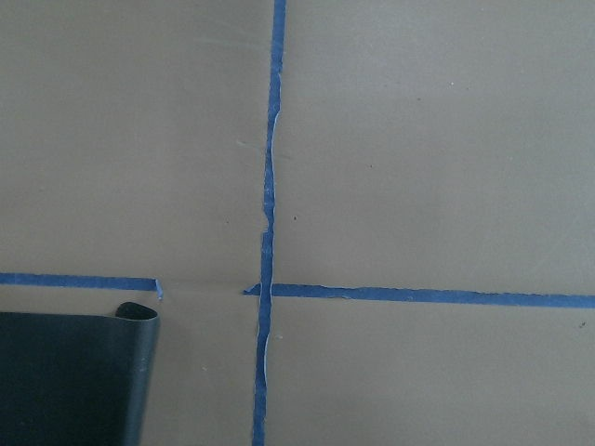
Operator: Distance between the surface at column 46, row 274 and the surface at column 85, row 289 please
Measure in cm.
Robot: approx. 3.6 centimeters
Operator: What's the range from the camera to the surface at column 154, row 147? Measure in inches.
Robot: approx. 14.0 inches
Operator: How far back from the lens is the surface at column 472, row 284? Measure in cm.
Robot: approx. 33.3 centimeters
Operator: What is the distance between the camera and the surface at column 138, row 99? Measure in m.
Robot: approx. 0.358 meters
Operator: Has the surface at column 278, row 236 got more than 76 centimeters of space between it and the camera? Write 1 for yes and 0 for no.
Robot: 0
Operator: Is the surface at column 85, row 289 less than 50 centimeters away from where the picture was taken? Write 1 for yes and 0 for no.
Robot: 1
